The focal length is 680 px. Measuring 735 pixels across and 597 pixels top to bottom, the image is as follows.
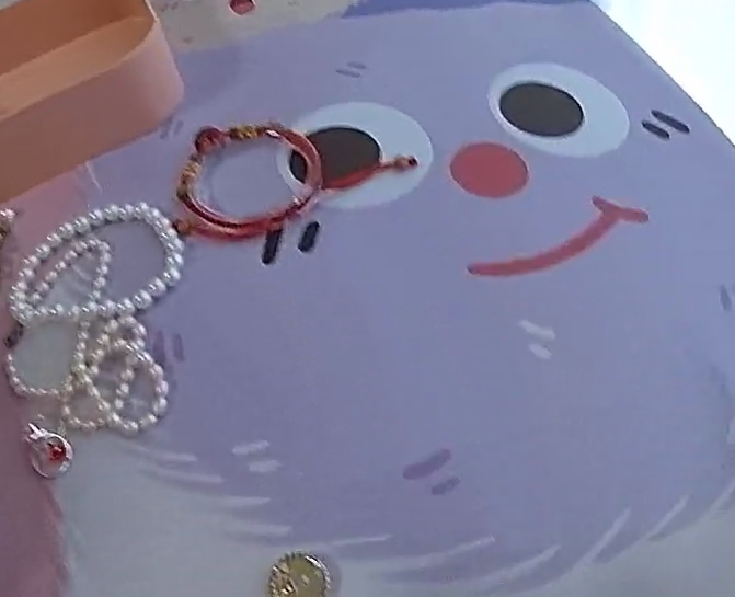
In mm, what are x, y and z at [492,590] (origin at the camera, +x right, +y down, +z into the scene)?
(42, 89, 195)

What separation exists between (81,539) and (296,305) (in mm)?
118

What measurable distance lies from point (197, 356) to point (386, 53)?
19.3 centimetres

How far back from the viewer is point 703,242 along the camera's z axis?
0.264 metres

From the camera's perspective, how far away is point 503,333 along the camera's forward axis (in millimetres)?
245

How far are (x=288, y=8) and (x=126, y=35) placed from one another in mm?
99

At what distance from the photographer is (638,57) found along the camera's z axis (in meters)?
0.332

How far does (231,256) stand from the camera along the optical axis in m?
0.273

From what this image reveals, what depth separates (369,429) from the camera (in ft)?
0.745

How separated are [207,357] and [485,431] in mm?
105

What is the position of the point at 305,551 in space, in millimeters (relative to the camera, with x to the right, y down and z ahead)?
(-19, 81, 206)

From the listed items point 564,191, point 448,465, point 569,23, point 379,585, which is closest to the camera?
point 379,585

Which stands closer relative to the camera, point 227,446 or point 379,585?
point 379,585

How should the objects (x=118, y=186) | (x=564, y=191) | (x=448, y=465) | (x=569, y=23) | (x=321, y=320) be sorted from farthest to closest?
(x=569, y=23) > (x=118, y=186) > (x=564, y=191) > (x=321, y=320) > (x=448, y=465)

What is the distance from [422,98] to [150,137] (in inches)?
5.24

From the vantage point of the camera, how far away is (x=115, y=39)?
374 mm

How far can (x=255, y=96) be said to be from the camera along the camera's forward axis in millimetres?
328

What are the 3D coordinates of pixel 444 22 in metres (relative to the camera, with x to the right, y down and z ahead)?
(0.047, -0.155, 0.353)

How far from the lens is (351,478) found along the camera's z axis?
21.8 cm

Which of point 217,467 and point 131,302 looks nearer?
point 217,467

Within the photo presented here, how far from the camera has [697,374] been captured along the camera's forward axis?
0.761 ft

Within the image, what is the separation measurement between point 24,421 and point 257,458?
0.326 ft

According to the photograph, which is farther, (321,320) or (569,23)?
(569,23)
